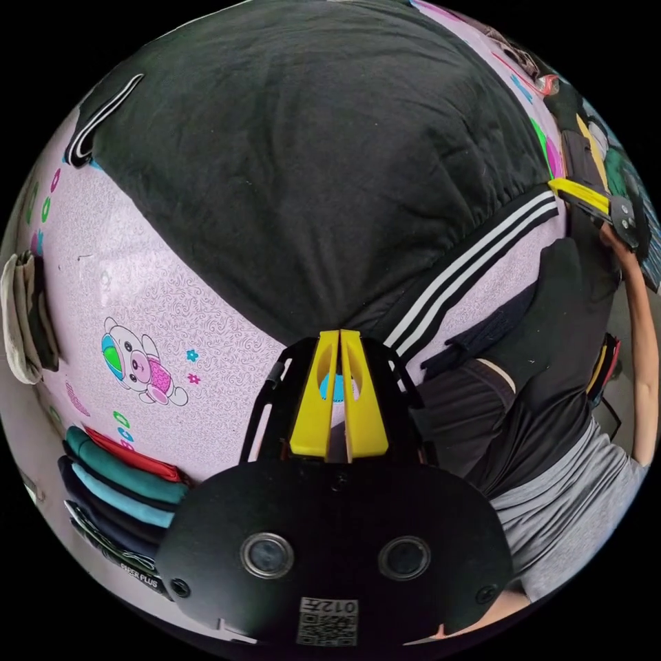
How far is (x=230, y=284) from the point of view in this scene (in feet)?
0.586

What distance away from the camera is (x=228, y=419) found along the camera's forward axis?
26.6cm

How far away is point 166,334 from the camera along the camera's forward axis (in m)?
0.190

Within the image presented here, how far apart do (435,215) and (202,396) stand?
379 millimetres

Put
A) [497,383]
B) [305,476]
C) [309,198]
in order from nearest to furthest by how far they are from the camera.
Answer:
[305,476]
[309,198]
[497,383]

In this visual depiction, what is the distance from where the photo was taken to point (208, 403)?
0.804 ft

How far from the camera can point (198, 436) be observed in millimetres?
279

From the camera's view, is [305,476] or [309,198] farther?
[309,198]

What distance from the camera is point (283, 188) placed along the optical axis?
14.6 centimetres

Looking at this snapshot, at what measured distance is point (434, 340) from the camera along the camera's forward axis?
25.1 cm

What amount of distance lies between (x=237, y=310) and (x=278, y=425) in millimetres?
163

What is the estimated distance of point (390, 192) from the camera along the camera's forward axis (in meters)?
0.154

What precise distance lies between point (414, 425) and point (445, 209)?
21.9 cm

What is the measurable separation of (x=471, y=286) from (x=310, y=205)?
0.734 ft

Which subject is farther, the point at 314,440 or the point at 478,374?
the point at 478,374

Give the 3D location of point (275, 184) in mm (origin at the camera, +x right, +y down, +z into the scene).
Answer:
(-52, -140, 143)

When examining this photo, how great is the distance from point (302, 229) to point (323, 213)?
0.99 inches

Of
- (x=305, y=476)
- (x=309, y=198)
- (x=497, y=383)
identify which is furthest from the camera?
(x=497, y=383)

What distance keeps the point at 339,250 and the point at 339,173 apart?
7.6 centimetres

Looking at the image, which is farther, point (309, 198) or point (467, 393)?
point (467, 393)

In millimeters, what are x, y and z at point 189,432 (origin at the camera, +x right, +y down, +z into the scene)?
(-265, 179, 272)

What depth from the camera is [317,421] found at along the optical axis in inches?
2.81

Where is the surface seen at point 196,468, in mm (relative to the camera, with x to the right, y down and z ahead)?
(-329, 322, 332)
